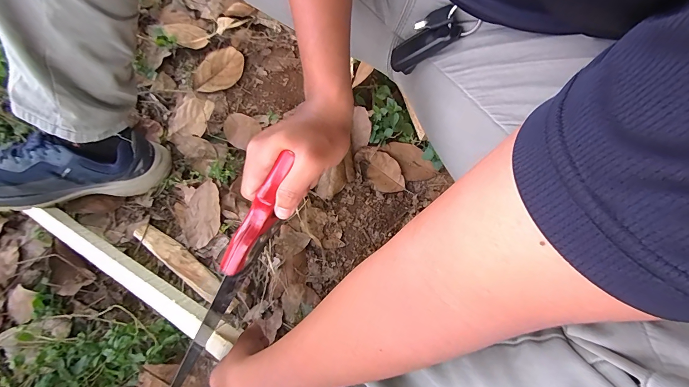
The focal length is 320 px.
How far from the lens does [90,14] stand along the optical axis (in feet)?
1.245

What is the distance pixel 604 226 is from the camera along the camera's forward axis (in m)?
0.108

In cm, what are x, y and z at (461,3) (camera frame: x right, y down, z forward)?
(10.3, -16.8, 28.5)

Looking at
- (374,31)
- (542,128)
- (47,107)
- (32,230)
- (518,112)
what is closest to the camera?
(542,128)

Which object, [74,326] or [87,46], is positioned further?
[74,326]

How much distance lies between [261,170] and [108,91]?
332 mm

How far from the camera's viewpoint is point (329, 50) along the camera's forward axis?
0.934 ft

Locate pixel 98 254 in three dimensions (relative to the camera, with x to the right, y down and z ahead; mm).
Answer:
(-367, 92, 482)

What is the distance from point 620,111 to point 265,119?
588 mm

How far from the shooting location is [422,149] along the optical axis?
23.43 inches

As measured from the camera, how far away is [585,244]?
115mm

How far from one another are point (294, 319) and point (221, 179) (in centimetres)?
26.3

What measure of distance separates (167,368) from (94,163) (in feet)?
1.053

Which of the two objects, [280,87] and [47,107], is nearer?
[47,107]

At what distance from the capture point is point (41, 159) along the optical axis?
18.82 inches

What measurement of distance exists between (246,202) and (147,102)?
0.291m

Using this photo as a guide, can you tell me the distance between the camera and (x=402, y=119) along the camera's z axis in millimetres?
559

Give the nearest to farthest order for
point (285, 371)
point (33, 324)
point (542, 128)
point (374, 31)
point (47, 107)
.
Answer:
1. point (542, 128)
2. point (285, 371)
3. point (374, 31)
4. point (47, 107)
5. point (33, 324)

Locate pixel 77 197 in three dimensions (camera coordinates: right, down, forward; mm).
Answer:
(-447, 6, 540)

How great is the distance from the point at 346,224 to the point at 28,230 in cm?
54.4

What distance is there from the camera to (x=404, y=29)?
13.55 inches

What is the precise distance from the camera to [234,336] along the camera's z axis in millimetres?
433

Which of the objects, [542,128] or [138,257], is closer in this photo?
[542,128]
